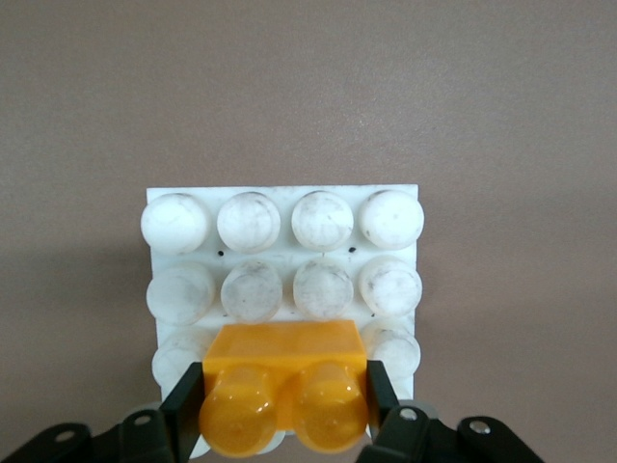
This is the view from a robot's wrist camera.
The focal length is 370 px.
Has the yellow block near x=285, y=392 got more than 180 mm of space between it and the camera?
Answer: no
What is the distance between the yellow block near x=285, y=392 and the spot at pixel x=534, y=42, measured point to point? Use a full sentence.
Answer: The distance of the yellow block near x=285, y=392 from the spot at pixel x=534, y=42 is about 197 mm.
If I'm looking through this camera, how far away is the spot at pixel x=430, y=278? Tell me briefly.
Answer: The spot at pixel x=430, y=278 sits 192 mm from the camera.
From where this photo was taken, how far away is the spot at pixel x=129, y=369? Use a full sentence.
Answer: The camera's distance to the spot at pixel x=129, y=369 comes out to 186 mm.
